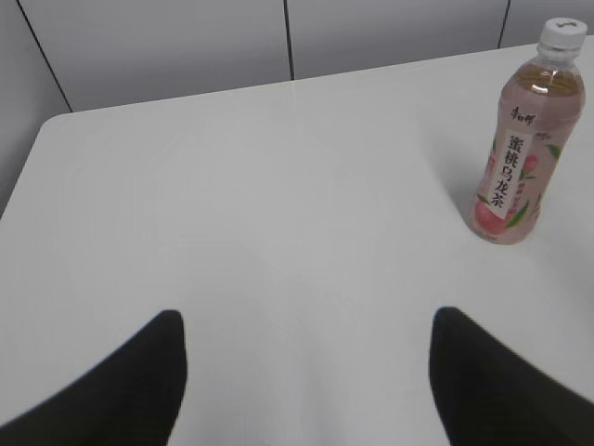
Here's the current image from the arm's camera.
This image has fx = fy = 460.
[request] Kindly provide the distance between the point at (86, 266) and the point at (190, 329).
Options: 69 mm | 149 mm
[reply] 149 mm
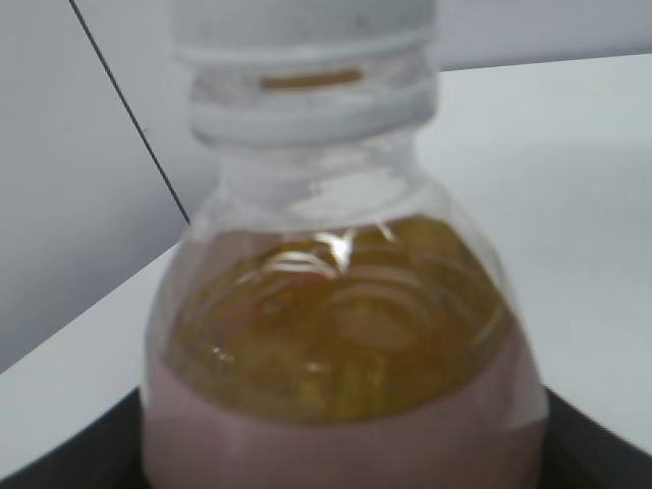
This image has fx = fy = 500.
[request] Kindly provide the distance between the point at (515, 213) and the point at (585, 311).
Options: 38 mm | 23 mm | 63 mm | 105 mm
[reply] 105 mm
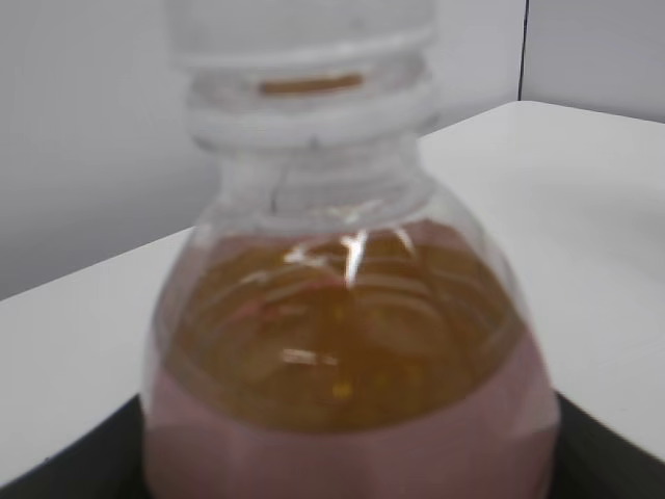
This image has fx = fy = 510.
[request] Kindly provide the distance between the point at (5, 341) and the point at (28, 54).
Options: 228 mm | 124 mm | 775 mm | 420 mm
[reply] 228 mm
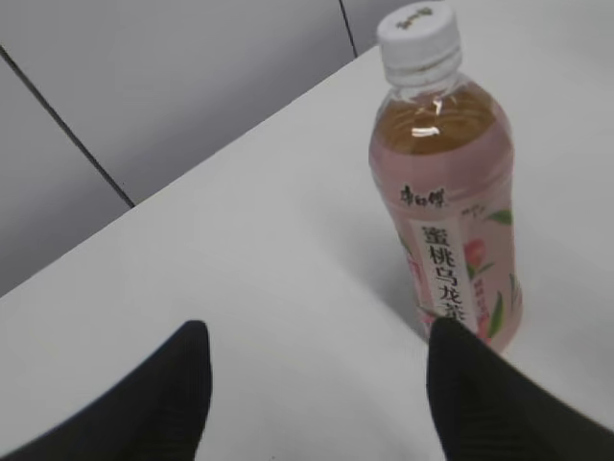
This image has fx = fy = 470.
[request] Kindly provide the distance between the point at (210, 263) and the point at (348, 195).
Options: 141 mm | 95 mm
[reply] 141 mm
